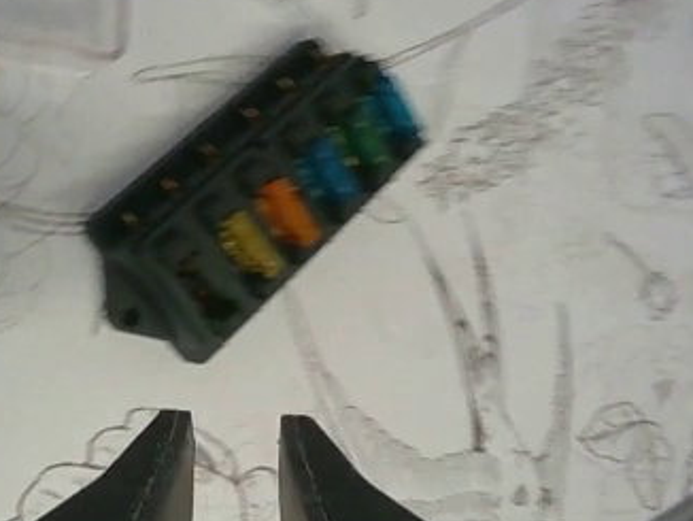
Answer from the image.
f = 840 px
As for point [402, 205] and the fuse box at [254, 198], the farther away is point [402, 205].
In this image, the depth of point [339, 454] is roughly 11.9 cm.
Point [302, 343] and the fuse box at [254, 198] are 6.3 cm apart.
In camera coordinates, point [615, 296] has a depth of 35.8 cm.
Of point [619, 7] and point [26, 52], nearest the camera position is point [26, 52].
Ranking point [302, 343] and point [504, 343] by depth, the farther comes out as point [504, 343].
